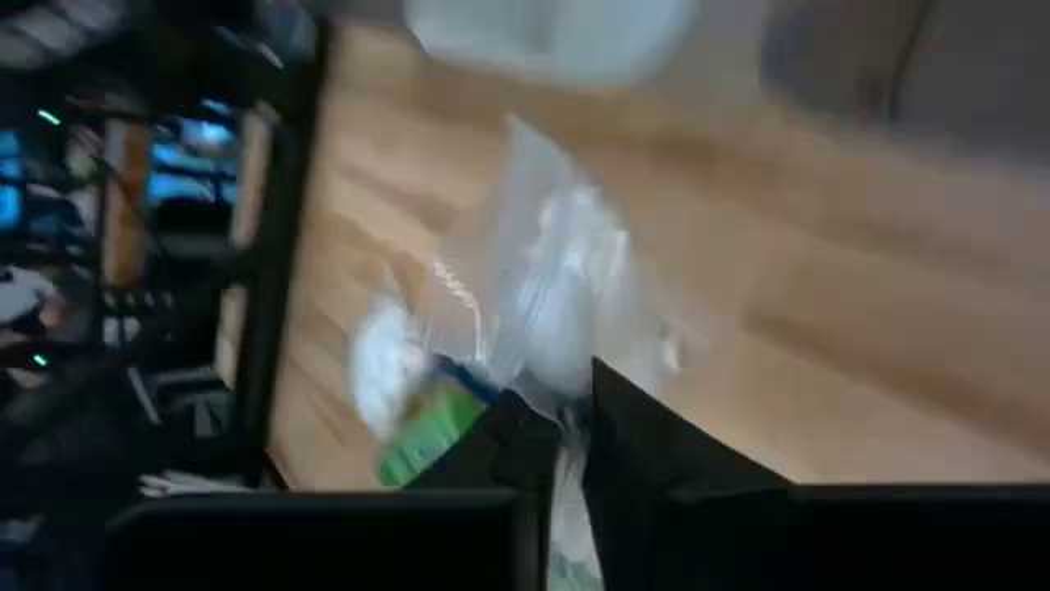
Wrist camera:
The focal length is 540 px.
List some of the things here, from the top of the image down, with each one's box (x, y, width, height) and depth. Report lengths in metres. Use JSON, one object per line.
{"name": "white plastic container", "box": [405, 0, 296, 87], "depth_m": 0.260}
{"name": "white plastic bag", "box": [345, 266, 85, 176], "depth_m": 0.351}
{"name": "green plastic package", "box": [379, 378, 107, 110], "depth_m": 0.303}

